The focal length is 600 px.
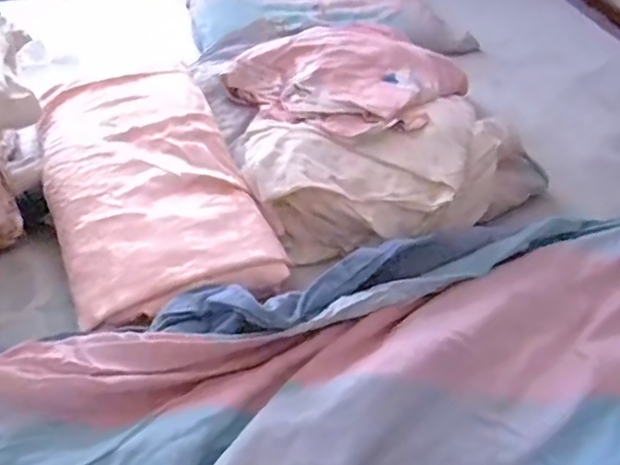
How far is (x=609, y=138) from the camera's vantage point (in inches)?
54.44

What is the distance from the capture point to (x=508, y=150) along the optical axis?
1022 mm

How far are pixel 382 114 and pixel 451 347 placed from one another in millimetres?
357

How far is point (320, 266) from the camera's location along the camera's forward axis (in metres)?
0.917

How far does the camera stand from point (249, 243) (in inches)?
33.07

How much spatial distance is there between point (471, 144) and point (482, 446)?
1.456 ft

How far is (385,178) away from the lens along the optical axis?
861mm

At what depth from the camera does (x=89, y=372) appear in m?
0.647

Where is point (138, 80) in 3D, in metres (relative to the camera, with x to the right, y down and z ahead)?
(-0.290, -0.257, 0.983)

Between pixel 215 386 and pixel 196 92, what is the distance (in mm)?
528

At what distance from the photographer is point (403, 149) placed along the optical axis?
88.6cm

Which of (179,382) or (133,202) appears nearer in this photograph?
(179,382)

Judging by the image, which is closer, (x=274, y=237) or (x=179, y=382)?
(x=179, y=382)

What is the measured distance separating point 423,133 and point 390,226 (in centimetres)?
15.1

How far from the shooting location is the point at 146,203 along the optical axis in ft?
2.794

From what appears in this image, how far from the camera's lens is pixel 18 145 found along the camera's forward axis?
101.0 centimetres

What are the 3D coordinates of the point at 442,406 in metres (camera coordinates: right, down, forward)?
(0.161, 0.212, 0.755)

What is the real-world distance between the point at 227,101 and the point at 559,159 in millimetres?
854

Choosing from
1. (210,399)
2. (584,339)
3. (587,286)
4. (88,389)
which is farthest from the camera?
(587,286)

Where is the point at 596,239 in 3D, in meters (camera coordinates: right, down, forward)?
(0.427, 0.010, 0.925)

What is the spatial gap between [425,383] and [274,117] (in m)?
0.499

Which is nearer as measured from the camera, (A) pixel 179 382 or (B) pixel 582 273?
(A) pixel 179 382

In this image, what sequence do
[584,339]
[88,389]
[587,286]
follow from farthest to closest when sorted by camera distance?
[587,286], [584,339], [88,389]
